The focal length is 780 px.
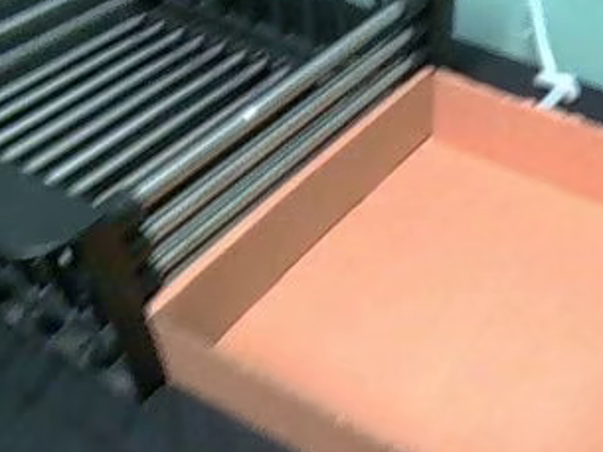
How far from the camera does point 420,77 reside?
1.279 ft

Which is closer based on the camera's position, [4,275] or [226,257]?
[226,257]

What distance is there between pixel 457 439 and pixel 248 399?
0.253ft

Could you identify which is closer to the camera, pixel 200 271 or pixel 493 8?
pixel 200 271

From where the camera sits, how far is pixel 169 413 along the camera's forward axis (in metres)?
0.298

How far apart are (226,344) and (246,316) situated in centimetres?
1.6

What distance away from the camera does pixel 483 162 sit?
0.400 metres

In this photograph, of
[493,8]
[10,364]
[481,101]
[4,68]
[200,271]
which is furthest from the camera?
[493,8]

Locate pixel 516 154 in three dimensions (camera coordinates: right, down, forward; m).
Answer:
(0.108, -0.036, 0.388)

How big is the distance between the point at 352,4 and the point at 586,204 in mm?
166

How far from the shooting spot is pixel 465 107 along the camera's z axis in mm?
394

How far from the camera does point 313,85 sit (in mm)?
347

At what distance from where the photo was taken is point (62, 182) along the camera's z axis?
1.318 feet

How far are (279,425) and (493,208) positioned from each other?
161mm

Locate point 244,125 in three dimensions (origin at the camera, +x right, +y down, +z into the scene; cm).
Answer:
(-2.0, -3.7, 30.6)

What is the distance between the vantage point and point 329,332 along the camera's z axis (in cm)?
32.0

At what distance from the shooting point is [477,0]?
49.0cm

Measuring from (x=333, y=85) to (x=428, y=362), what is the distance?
12.5cm

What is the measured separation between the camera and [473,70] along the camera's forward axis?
18.75 inches

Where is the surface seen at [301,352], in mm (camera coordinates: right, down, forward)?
(0, 51, 314)

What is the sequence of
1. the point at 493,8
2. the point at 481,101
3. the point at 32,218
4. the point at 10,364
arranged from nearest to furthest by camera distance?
1. the point at 32,218
2. the point at 10,364
3. the point at 481,101
4. the point at 493,8

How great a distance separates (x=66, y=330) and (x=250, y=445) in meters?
0.095

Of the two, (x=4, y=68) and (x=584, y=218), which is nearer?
(x=584, y=218)
